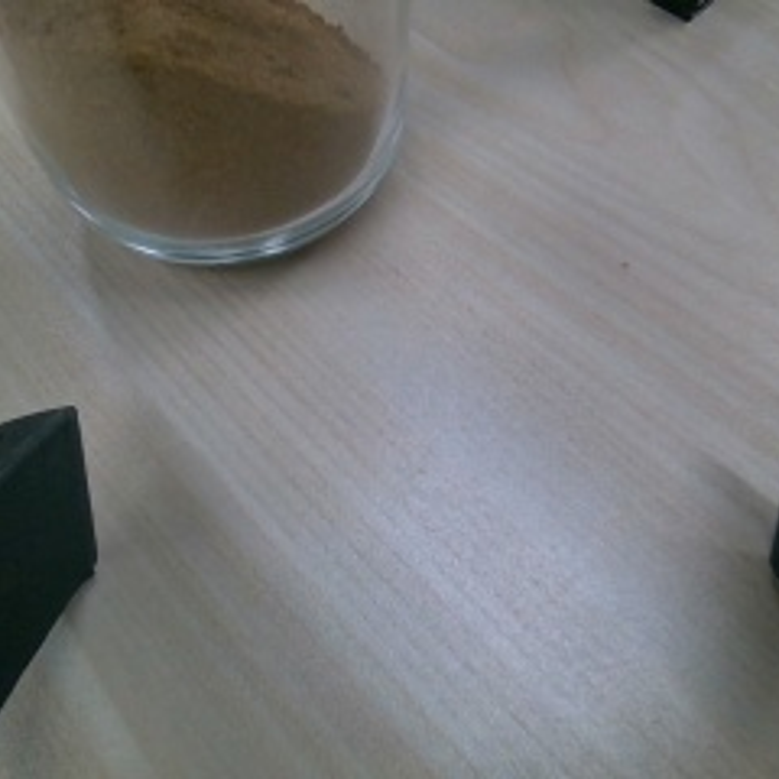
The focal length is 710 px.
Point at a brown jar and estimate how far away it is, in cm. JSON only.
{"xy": [202, 111], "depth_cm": 11.9}
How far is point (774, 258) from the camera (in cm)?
16.1
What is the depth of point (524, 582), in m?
0.129
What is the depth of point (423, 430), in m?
0.142
